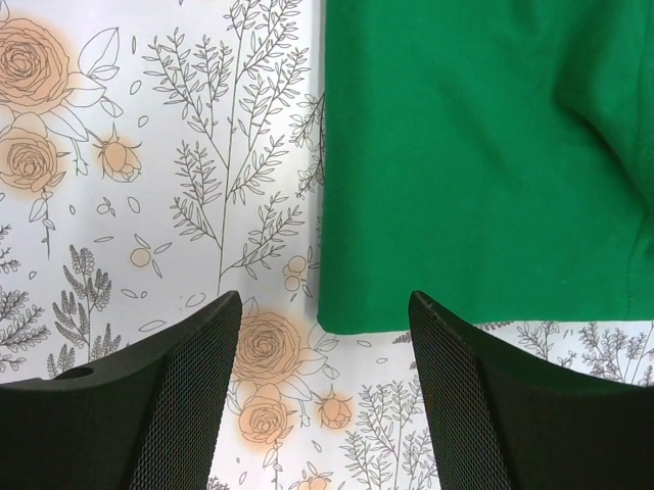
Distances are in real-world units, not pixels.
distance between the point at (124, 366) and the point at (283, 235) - 133 millimetres
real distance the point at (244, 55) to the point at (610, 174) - 201 millimetres
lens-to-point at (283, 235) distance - 207 millimetres
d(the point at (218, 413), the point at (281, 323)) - 93 millimetres
